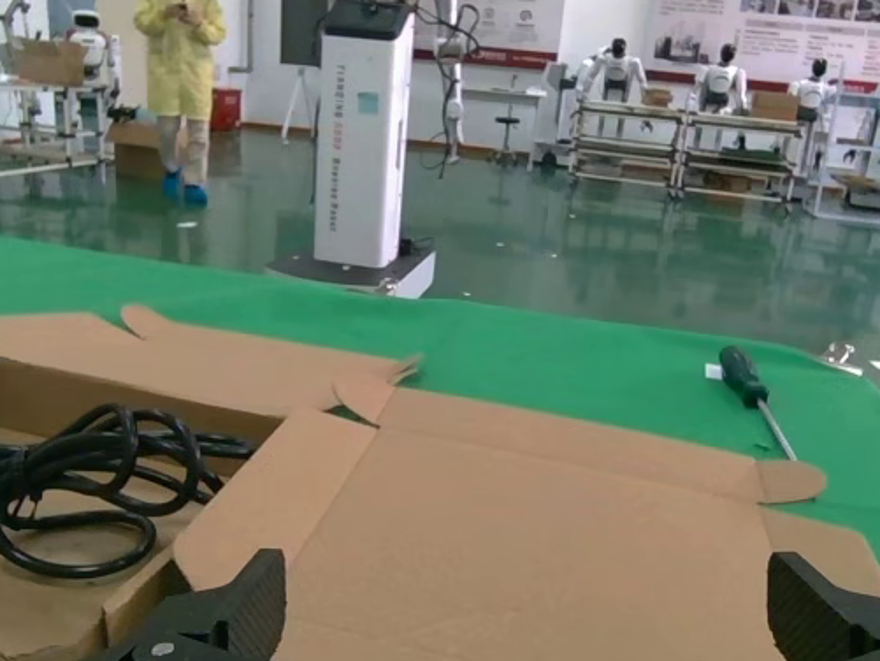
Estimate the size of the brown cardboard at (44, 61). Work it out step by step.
Actual size ~ 43.5 cm
Endpoints: (15, 60), (84, 64)
Size in the image = sqrt((84 - 15)**2 + (64 - 60)**2) = 69 px
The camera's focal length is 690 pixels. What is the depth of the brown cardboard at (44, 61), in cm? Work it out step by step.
Depth = focal length * actual size / size in the image = 690 * 43.5 / 69 = 435.0 cm
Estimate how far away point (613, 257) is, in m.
4.11
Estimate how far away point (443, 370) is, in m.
0.66
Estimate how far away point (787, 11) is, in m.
6.01
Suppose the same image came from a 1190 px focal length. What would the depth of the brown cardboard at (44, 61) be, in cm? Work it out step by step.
Depth = focal length * actual size / size in the image = 1190 * 43.5 / 69 = 750.2 cm
